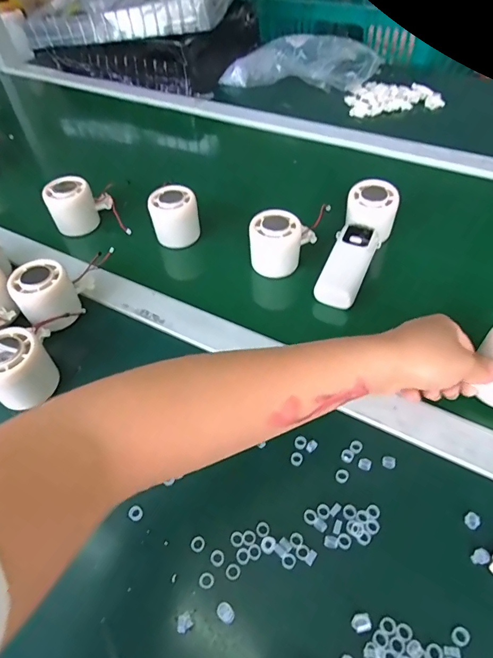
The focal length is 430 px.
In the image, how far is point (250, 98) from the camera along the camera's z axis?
817 mm

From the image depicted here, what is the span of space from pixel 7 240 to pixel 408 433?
1.632ft

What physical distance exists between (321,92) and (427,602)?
804 millimetres

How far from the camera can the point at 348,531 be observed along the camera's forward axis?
30.8cm

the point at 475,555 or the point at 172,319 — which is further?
the point at 172,319

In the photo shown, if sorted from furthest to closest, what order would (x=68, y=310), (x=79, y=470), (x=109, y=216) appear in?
(x=109, y=216) > (x=68, y=310) > (x=79, y=470)

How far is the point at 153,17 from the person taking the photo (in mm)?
789

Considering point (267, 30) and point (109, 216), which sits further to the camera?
point (267, 30)

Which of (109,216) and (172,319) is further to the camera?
(109,216)

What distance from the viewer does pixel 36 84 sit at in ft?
3.238

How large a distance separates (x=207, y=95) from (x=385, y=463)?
2.475 ft

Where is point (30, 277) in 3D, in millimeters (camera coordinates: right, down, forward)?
(-212, -50, 417)

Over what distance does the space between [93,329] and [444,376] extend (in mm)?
362

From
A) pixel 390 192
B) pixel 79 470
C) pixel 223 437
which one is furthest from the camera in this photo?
pixel 390 192

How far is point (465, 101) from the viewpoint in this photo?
957 millimetres

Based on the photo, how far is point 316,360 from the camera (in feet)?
0.908

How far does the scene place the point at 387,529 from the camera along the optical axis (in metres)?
0.308

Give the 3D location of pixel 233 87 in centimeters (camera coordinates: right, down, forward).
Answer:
(-2.5, -46.9, 82.7)

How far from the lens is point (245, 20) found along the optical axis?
86.5 cm

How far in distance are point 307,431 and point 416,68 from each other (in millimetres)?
966

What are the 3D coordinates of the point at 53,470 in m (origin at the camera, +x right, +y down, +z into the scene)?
(-0.094, 0.068, 0.206)

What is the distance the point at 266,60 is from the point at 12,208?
1.857 feet

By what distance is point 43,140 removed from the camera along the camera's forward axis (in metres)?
1.093
